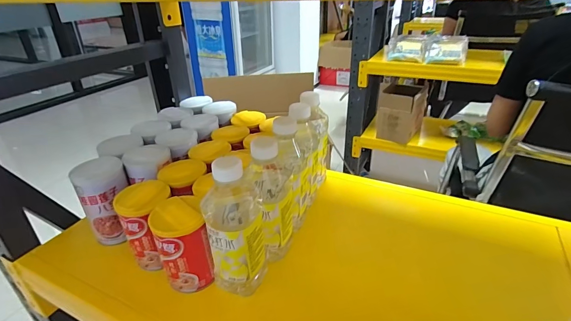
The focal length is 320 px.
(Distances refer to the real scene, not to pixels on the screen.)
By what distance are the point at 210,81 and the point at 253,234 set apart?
1.637 metres

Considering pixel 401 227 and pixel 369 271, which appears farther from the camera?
pixel 401 227

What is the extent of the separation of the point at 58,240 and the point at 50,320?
0.398 ft

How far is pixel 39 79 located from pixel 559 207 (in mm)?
1095

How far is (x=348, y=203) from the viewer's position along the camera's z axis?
1.746ft

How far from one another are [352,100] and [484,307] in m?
1.219

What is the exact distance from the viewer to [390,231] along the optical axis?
18.42 inches

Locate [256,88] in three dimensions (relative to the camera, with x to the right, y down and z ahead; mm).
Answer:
(-161, -403, 1804)

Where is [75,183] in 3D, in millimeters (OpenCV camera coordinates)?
(-273, 29, 418)

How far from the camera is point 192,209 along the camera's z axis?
36.4cm

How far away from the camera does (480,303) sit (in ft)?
1.153

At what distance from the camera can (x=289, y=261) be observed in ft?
1.464

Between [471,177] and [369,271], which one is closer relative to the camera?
[369,271]

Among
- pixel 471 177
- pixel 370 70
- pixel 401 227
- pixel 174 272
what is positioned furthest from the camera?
pixel 370 70

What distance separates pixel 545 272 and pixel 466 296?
0.332 ft

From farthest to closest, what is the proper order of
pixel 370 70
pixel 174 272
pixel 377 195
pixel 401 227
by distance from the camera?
pixel 370 70, pixel 377 195, pixel 401 227, pixel 174 272

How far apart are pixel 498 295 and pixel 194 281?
342mm

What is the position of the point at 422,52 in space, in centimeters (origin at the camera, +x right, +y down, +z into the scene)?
(55.3, -43.8, 130.1)

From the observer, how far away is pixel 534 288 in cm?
35.2

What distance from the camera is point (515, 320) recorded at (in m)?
0.330

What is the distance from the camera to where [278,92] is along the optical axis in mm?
1765

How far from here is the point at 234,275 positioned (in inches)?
14.25

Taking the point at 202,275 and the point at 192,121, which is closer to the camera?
the point at 202,275
